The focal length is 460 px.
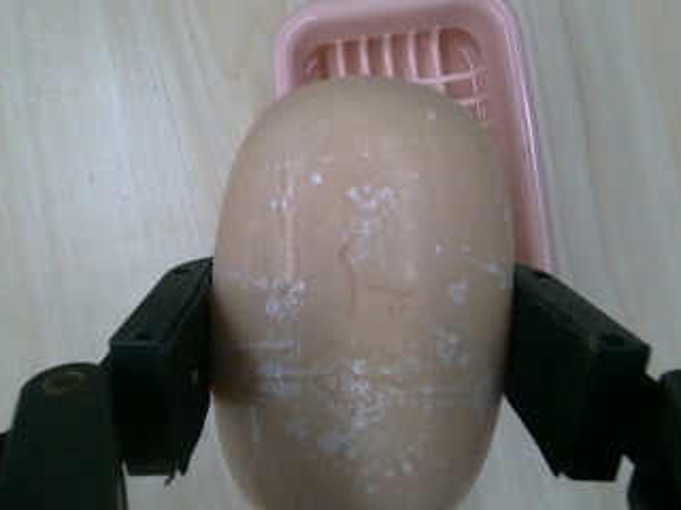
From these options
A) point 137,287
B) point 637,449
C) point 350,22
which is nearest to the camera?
point 637,449

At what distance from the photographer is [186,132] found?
0.605ft

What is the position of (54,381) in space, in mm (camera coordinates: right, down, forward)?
(-40, 18, 61)

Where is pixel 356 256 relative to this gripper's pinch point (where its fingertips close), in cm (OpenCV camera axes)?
(0.1, -0.6, -4.5)

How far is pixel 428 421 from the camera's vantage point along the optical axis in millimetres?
70

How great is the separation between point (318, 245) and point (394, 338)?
0.018 metres

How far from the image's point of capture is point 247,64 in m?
0.186

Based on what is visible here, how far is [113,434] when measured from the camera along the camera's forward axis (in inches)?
2.07

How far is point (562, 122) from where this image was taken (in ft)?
0.622

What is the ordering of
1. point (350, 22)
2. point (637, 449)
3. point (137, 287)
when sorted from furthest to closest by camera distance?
point (137, 287), point (350, 22), point (637, 449)

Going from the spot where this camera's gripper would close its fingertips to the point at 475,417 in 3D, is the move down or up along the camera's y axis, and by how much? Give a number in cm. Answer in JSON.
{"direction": "down", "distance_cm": 1.9}

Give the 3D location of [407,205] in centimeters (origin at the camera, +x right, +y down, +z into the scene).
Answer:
(1.0, -0.7, 6.9)

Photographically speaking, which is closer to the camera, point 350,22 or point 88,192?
point 350,22

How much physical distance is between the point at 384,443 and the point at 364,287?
2.4 cm

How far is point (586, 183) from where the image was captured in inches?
7.45

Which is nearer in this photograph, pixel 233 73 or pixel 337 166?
pixel 337 166

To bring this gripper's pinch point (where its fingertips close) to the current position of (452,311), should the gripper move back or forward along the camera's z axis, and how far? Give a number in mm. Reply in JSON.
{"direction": "back", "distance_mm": 42}

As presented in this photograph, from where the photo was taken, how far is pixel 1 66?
18.3 cm

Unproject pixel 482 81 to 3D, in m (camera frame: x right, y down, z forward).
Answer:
(0.049, -0.060, 0.163)

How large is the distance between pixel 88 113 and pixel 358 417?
0.581ft

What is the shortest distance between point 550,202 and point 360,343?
0.486ft

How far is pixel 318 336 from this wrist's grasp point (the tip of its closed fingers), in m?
0.045

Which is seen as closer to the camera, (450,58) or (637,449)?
(637,449)

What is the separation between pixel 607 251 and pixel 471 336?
5.69 inches

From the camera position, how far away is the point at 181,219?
183 mm

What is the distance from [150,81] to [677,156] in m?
0.213

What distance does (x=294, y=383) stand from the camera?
69 millimetres
